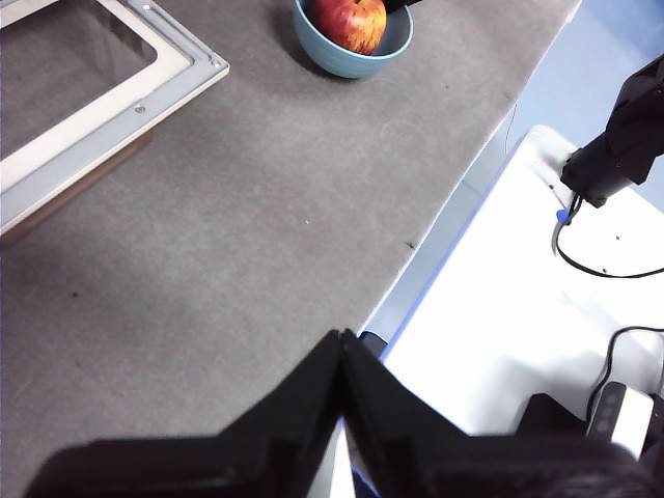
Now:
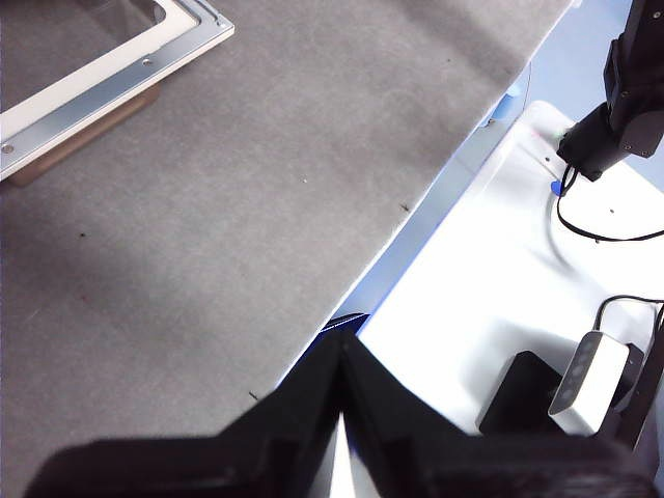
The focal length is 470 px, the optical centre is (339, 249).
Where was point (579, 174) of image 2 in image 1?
[584, 201]
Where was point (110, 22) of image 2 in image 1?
[98, 62]
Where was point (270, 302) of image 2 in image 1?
[275, 355]
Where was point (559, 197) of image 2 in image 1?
[563, 227]
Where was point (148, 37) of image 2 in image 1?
[140, 80]
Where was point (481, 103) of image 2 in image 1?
[482, 131]
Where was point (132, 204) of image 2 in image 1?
[127, 258]
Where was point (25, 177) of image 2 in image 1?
[12, 238]
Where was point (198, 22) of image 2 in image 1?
[192, 62]
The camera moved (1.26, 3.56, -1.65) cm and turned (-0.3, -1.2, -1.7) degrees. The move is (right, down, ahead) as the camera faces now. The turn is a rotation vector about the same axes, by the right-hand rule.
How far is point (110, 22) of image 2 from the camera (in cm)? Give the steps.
Match in image 1: (98, 62)
Lens distortion: small
Corrected for the turn = (98, 62) rotated by (0.3, 1.2, 1.7) degrees = (115, 54)
Shift in y = 54 - 22 = 32 px
Pixels from centre = 54 - 249 = -195 px
Depth = (focal length * move down - pixels from centre * move ahead) / shift = (470 * 3.56 - (-195) * (-1.65)) / 32 = (1673.2 - 321.75) / 32 = 1351.45 / 32 = 42.2 cm
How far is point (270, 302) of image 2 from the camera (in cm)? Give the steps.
Match in image 1: (275, 355)
Lens distortion: small
Corrected for the turn = (275, 355) rotated by (0.3, 1.2, 1.7) degrees = (282, 350)
Shift in y = 350 - 302 = 48 px
Pixels from centre = 350 - 249 = 101 px
Depth = (focal length * move down - pixels from centre * move ahead) / shift = (470 * 3.56 - 101 * (-1.65)) / 48 = (1673.2 - (-166.65)) / 48 = 1839.85 / 48 = 38.3 cm
